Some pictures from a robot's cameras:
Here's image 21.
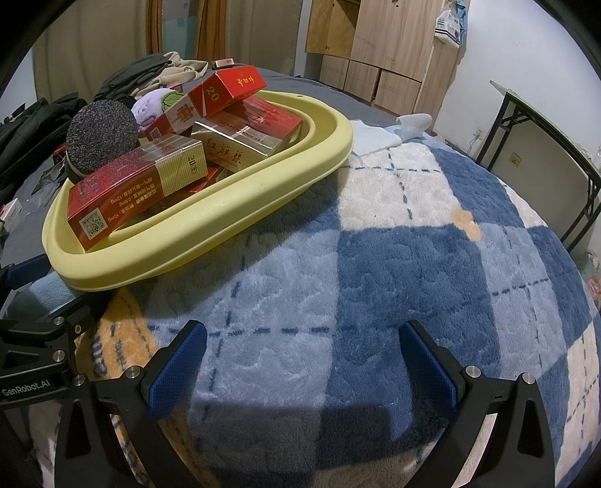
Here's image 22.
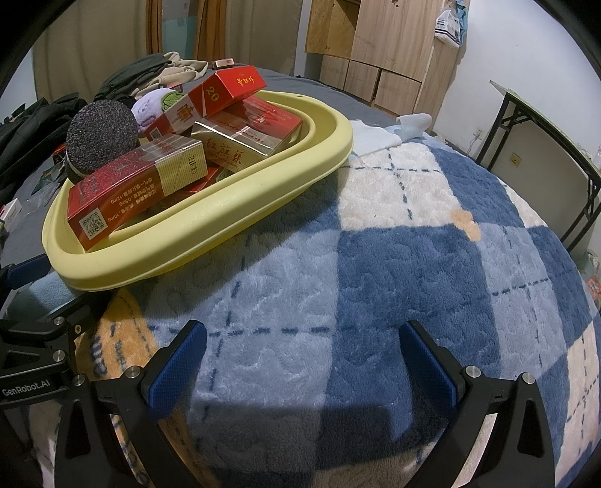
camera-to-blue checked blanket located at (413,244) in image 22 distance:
13cm
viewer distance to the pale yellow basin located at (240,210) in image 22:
10cm
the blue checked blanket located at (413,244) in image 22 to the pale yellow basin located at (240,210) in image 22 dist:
10cm
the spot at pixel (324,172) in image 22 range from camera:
13cm
